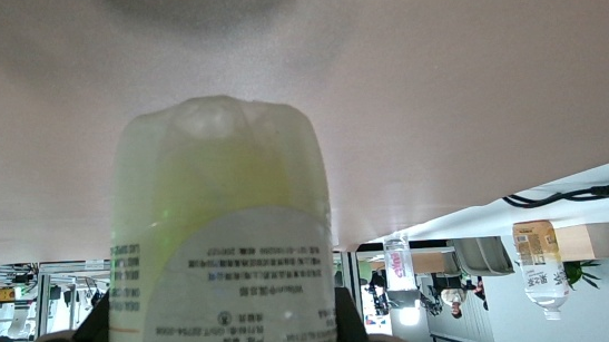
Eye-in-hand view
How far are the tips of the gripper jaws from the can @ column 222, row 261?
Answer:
The can @ column 222, row 261 is 2.5in away.
